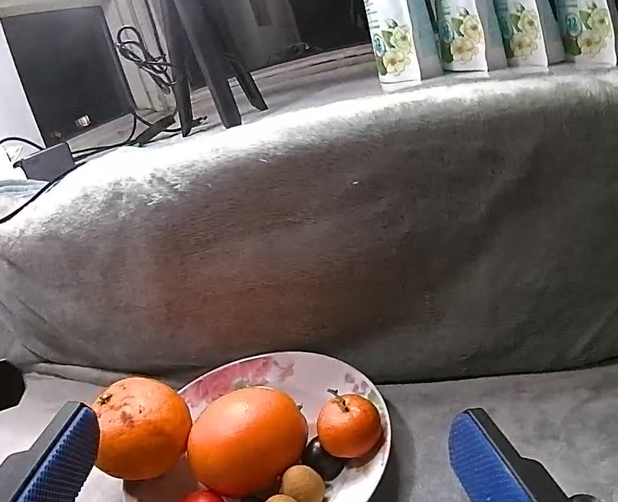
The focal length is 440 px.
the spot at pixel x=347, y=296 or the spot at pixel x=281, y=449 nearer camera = the spot at pixel x=281, y=449
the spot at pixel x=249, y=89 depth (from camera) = 0.424 meters
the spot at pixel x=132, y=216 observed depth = 0.293 meters
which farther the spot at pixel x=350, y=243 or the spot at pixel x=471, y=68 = the spot at pixel x=471, y=68
